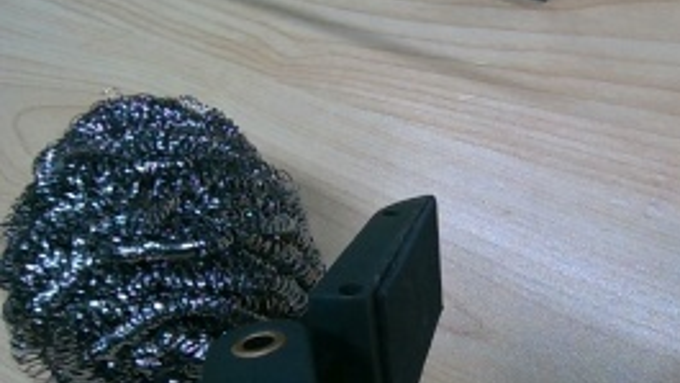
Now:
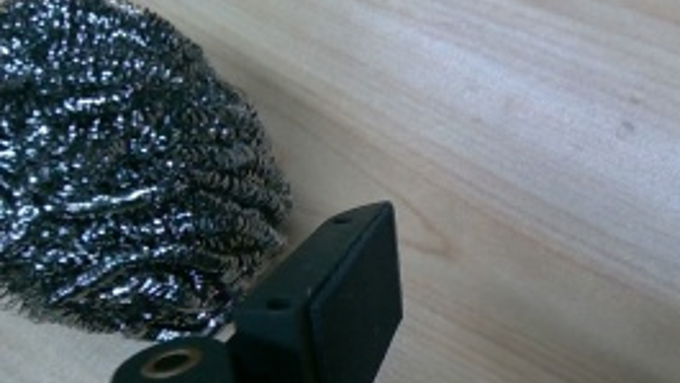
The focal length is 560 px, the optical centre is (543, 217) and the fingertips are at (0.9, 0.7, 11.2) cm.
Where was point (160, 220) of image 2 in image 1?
[202, 275]
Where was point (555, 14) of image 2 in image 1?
[575, 117]
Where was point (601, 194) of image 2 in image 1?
[627, 266]
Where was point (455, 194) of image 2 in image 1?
[484, 276]
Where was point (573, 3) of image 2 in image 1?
[591, 108]
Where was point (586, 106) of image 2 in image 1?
[609, 191]
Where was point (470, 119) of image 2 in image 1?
[499, 208]
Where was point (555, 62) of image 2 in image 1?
[578, 156]
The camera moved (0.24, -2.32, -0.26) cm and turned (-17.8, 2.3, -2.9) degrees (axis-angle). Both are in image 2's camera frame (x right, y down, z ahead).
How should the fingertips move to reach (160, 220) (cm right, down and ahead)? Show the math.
In image 1: (202, 275)
Lens distortion: small
With the camera's turn undone = (202, 275) rotated by (17.8, -2.3, 2.9) degrees = (164, 79)
Disparity in y = 79 - 220 = -141 px
Pixels from centre = 79 - 217 = -138 px
Depth = (focal length * move down - pixels from centre * move ahead) / disparity = (560 * (-2.32) - (-138) * (-0.26)) / (-141) = (-1299.2 - 35.88) / (-141) = -1335.08 / (-141) = 9.5 cm
Right of the camera = (x - centre x) * depth / focal length = (160 - 543) * 9.5 / 560 = -6.5 cm
Down from the camera = (y - centre y) * depth / focal length = (220 - 217) * 9.5 / 560 = 0.1 cm
Offset = (right, down, depth) - fingertips = (-6.5, 0.1, 9.5) - (0.9, 0.7, 11.2) = (-7.4, -0.6, -1.7) cm
Would the fingertips close on that exact spot? no
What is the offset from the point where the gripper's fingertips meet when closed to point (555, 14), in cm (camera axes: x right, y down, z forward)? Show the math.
In image 1: (575, 117)
Lens distortion: small
With the camera's turn undone = (575, 117) rotated by (17.8, -2.3, 2.9) degrees = (565, -78)
Disparity in y = -78 - 14 = -92 px
Pixels from centre = -78 - 217 = -295 px
Depth = (focal length * move down - pixels from centre * move ahead) / disparity = (560 * (-2.32) - (-295) * (-0.26)) / (-92) = (-1299.2 - 76.7) / (-92) = -1375.9 / (-92) = 15.0 cm
Right of the camera = (x - centre x) * depth / focal length = (555 - 543) * 15.0 / 560 = 0.3 cm
Down from the camera = (y - centre y) * depth / focal length = (14 - 217) * 15.0 / 560 = -5.4 cm
Offset = (right, down, depth) - fingertips = (0.3, -5.4, 15.0) - (0.9, 0.7, 11.2) = (-0.6, -6.1, 3.8) cm
Would the fingertips close on that exact spot? no
